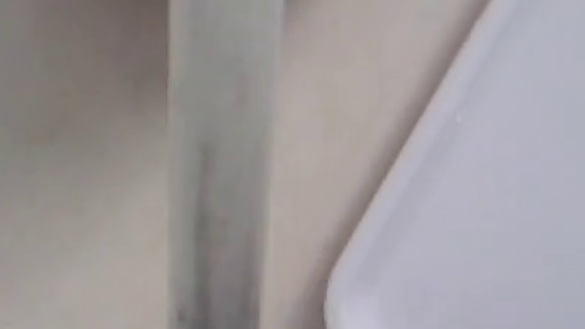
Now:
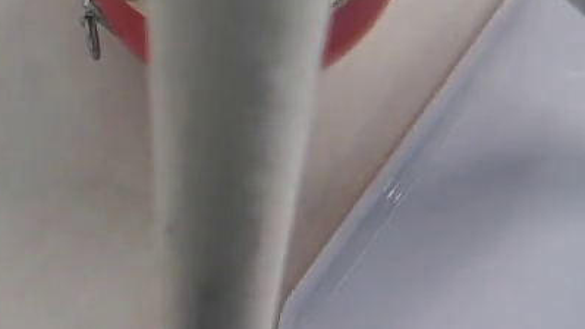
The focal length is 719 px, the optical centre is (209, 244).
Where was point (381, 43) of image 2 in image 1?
out of view
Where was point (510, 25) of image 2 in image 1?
out of view
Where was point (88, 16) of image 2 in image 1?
out of view
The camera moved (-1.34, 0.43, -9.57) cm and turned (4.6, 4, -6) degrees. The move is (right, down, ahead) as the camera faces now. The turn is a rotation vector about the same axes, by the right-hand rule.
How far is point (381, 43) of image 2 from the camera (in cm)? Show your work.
Same point in image 1: out of view, so can't triangulate
Depth ≈ 34.2 cm
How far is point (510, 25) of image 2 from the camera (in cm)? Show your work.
Same point in image 1: out of view, so can't triangulate
Depth ≈ 33.7 cm
